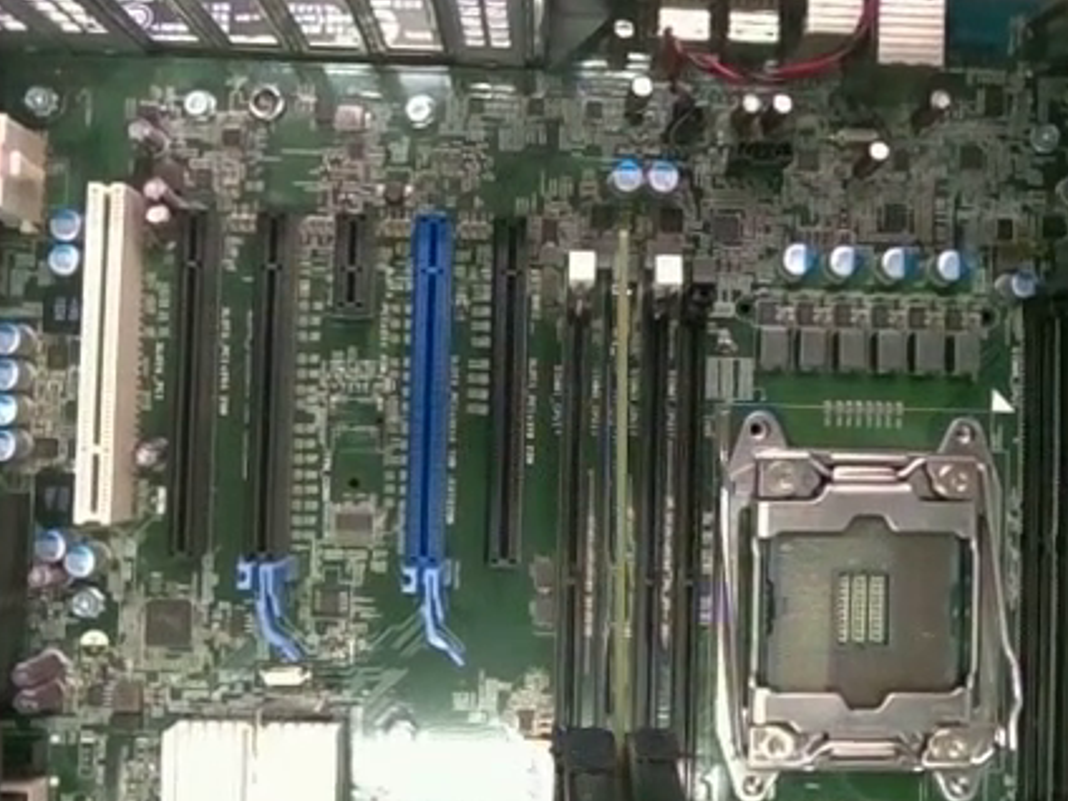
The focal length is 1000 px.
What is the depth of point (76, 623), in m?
0.26
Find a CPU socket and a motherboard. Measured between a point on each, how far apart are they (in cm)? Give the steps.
CPU socket: pixel (865, 651), depth ≈ 26.2 cm
Motherboard: pixel (457, 416), depth ≈ 26.3 cm
Offset in the image plane ≈ 12.5 cm
Depth offset = 26.3 - 26.2 = 0.1 cm
Total distance = √(offset in the image plane² + depth offset²) = √(12.5² + 0.1²) = 12.5 cm
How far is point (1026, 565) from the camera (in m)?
0.27
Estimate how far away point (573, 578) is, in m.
0.26
